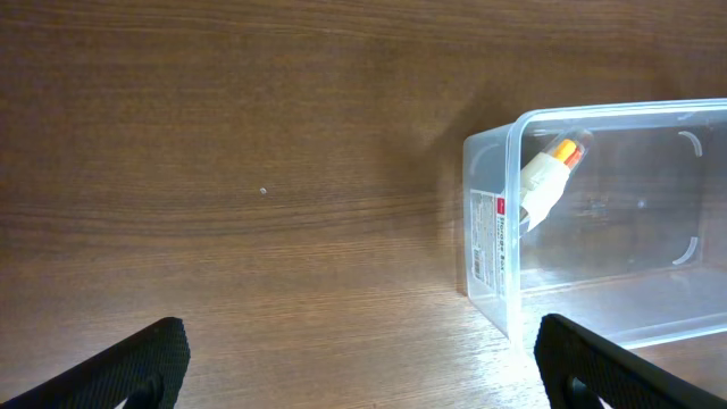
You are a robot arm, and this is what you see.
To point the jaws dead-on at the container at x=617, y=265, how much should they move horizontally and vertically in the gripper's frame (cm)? Right 27.4 cm, down 16.1 cm.
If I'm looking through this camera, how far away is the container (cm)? 39.7 cm.
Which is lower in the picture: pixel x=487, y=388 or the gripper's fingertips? Pixel x=487, y=388.
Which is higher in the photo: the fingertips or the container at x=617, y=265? The container at x=617, y=265.
